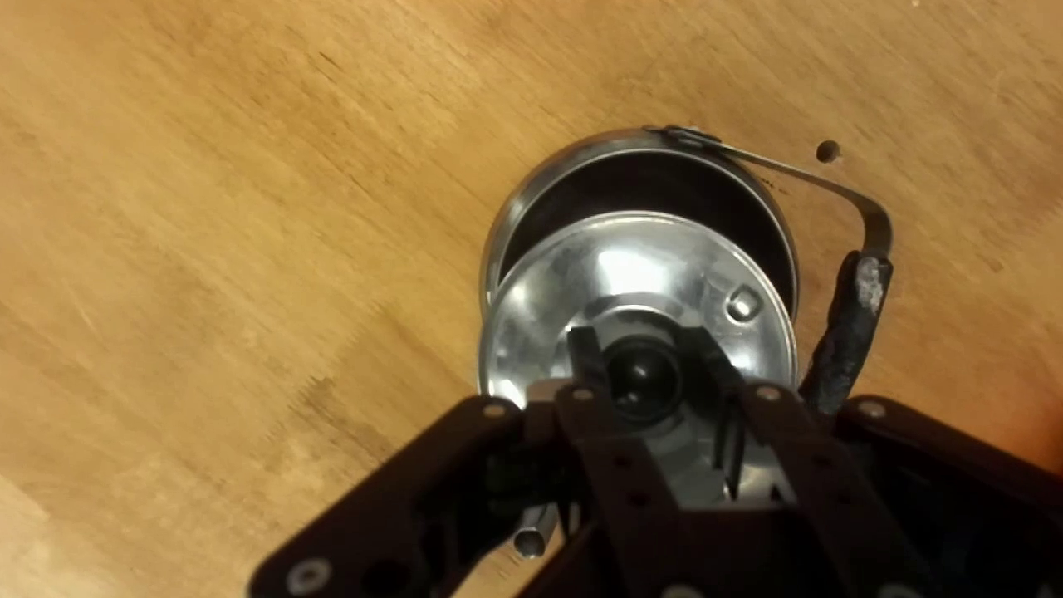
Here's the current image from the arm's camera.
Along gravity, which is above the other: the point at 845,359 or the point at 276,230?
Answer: point at 845,359
